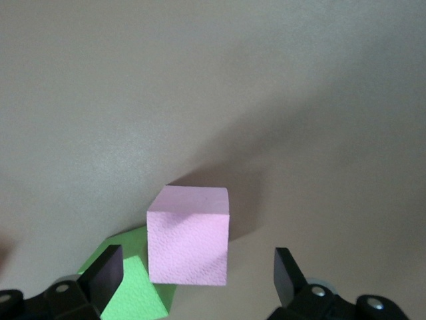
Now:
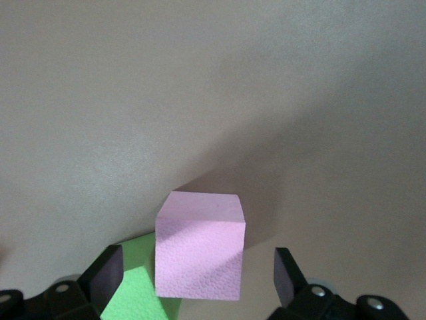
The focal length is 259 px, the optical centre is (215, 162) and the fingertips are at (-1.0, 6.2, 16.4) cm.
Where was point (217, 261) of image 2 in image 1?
[204, 250]
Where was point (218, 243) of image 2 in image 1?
[205, 234]
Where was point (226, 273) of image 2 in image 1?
[213, 261]
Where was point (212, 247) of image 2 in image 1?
[199, 237]
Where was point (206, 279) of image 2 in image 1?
[194, 266]
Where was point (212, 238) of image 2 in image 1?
[199, 230]
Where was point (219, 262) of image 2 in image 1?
[206, 251]
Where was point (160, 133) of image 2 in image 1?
[152, 131]
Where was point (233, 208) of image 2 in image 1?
[220, 201]
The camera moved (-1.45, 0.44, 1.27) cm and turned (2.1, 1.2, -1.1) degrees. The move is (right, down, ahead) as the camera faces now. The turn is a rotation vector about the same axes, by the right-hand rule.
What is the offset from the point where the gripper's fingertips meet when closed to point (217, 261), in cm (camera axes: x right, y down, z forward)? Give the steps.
In image 1: (204, 250)
Lens distortion: small
Corrected for the turn = (204, 250) rotated by (-2.1, -1.2, 1.1) degrees = (197, 261)
Shift in x = 197 − 217 = -20 px
Pixels from centre = 197 − 215 = -18 px
Depth = (focal length × move right − pixels from centre × move ahead) / shift = (259 × (-1.45) − (-18) × 1.27) / (-20) = (-375.55 − (-22.86)) / (-20) = -352.69 / (-20) = 17.6 cm
Right of the camera = (x − centre x) × depth / focal length = (217 − 215) × 17.6 / 259 = 0.1 cm
Down from the camera = (y − centre y) × depth / focal length = (261 − 162) × 17.6 / 259 = 6.7 cm
Offset = (right, down, depth) − fingertips = (0.1, 6.7, 17.6) − (-1.0, 6.2, 16.4) = (1.1, 0.5, 1.2) cm
Would closing now pinch that exact spot? maybe
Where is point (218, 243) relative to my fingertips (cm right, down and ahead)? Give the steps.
In image 1: (205, 234)
Lens distortion: small
Corrected for the turn = (205, 234) rotated by (-2.1, -1.2, 1.1) degrees = (198, 244)
Shift in x = 198 − 218 = -20 px
Pixels from centre = 198 − 215 = -17 px
Depth = (focal length × move right − pixels from centre × move ahead) / shift = (259 × (-1.45) − (-17) × 1.27) / (-20) = (-375.55 − (-21.59)) / (-20) = -353.96 / (-20) = 17.7 cm
Right of the camera = (x − centre x) × depth / focal length = (218 − 215) × 17.7 / 259 = 0.2 cm
Down from the camera = (y − centre y) × depth / focal length = (243 − 162) × 17.7 / 259 = 5.5 cm
Offset = (right, down, depth) − fingertips = (0.2, 5.5, 17.7) − (-1.0, 6.2, 16.4) = (1.2, -0.7, 1.3) cm
Would closing now pinch that exact spot? maybe
